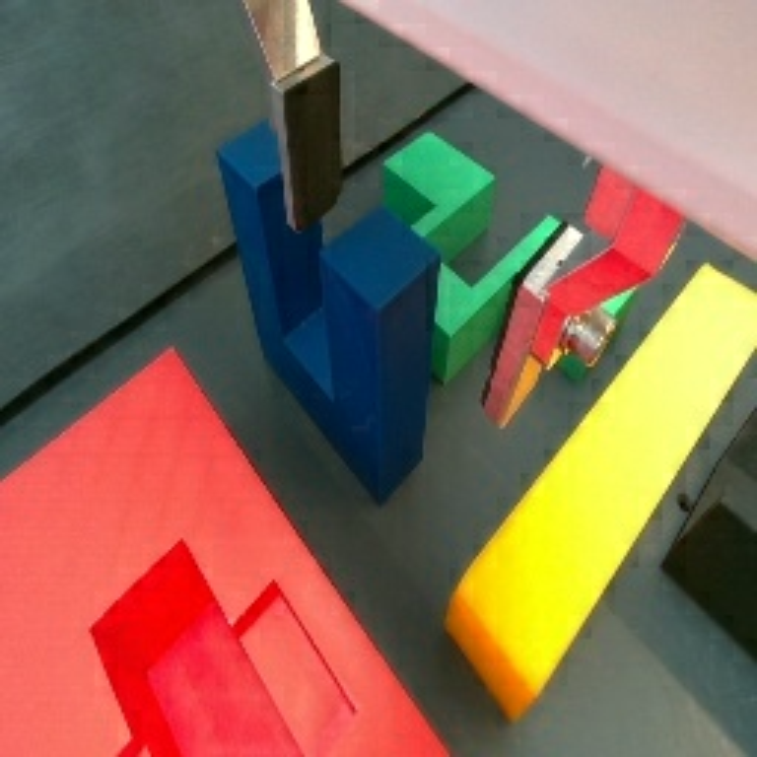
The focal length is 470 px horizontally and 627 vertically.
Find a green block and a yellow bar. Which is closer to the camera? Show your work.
Green block: pixel (439, 190), depth ≈ 29.2 cm
Yellow bar: pixel (524, 601), depth ≈ 16.4 cm
Comparison: 16.4 < 29.2
Answer: yellow bar
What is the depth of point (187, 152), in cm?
29.2
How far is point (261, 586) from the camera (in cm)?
15.2
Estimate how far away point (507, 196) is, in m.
0.34
